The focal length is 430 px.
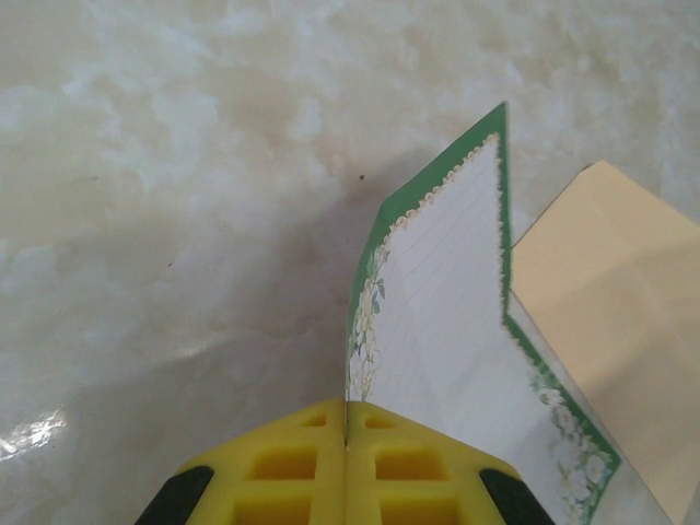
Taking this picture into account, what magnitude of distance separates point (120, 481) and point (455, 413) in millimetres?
148

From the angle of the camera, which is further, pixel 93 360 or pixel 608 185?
pixel 608 185

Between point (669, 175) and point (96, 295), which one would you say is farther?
point (669, 175)

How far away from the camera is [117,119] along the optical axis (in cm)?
17.6

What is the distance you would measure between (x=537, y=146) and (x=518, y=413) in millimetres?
170

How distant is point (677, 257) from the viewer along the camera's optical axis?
0.330 m

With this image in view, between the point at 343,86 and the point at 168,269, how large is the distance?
129mm

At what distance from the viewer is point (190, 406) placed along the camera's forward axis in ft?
0.562

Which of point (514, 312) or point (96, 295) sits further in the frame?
point (514, 312)

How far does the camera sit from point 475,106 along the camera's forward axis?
0.264 metres

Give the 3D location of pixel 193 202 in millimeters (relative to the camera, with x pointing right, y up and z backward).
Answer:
(-64, 27, -184)

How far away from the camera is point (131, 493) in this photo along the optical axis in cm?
15.8

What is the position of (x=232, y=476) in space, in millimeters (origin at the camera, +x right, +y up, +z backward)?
(-16, -31, -63)

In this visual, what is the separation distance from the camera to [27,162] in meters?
0.161

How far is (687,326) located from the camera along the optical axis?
0.321m

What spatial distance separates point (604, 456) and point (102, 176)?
1.030ft

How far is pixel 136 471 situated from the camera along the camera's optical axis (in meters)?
0.160

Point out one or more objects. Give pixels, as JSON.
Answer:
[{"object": "letter", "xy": [439, 306]}]
